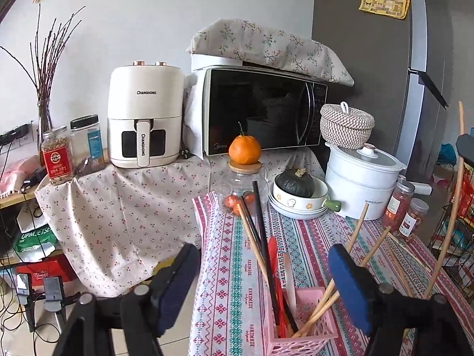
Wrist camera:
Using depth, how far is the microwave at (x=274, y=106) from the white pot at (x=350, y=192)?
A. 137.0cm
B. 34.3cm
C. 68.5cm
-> B. 34.3cm
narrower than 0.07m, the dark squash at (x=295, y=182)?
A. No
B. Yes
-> A. No
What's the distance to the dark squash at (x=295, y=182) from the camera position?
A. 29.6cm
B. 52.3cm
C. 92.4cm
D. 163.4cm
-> B. 52.3cm
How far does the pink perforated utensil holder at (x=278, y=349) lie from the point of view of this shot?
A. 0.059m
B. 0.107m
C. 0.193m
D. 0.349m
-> C. 0.193m
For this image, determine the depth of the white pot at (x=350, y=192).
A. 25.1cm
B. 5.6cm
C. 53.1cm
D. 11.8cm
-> C. 53.1cm
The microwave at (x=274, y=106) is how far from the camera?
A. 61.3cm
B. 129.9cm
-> A. 61.3cm
